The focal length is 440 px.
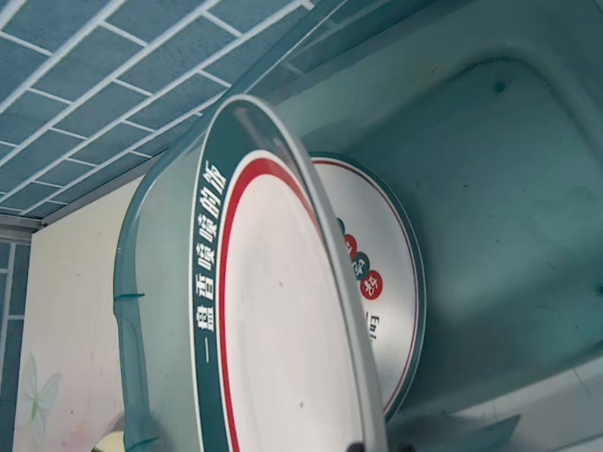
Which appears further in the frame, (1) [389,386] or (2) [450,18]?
(2) [450,18]

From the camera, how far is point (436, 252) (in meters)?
0.28

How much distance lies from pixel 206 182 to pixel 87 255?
0.45 m

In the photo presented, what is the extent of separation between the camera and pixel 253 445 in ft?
0.69

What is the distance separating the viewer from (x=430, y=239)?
11.14 inches

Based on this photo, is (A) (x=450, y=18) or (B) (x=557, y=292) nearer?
(B) (x=557, y=292)

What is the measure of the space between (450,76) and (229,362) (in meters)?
0.22

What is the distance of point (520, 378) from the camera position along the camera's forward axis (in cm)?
23.3

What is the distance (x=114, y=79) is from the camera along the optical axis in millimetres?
416

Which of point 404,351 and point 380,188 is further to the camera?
point 380,188

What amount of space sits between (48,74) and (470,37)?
35.1 centimetres

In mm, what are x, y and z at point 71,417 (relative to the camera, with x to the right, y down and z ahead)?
(-261, 207, 569)

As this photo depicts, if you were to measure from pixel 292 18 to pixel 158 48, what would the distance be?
114 mm

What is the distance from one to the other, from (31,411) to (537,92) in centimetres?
69.5

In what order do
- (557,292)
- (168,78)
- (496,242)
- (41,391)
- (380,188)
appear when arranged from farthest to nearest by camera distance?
(41,391)
(168,78)
(380,188)
(496,242)
(557,292)

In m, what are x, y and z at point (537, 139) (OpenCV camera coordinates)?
(0.143, -0.049, 0.243)

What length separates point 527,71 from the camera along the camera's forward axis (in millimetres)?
253

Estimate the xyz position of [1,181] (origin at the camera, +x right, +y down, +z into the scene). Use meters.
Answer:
(-0.373, -0.054, 0.623)

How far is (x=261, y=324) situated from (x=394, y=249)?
102mm

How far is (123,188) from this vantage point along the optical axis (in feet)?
1.86

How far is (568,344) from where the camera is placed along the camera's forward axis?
21.8cm

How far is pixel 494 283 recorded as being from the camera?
250mm

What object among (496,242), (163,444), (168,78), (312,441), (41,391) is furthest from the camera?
(41,391)
